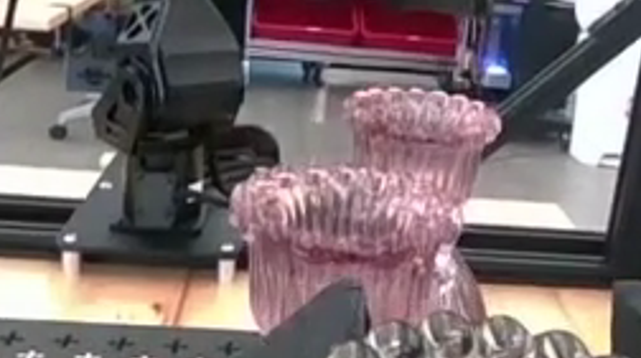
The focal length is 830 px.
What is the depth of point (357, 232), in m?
0.133
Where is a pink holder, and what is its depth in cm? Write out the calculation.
Location: (337, 222)
Endpoints: (250, 251), (456, 234)
Apparent size = √((456 − 250)² + (251 − 234)²) = 207 px
Physical size ≈ 3.4 cm
Depth = focal length × physical size / apparent size = 830 × 3.4 / 207 = 13.6 cm
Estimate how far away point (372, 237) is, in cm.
13.2
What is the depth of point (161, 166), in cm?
58.3
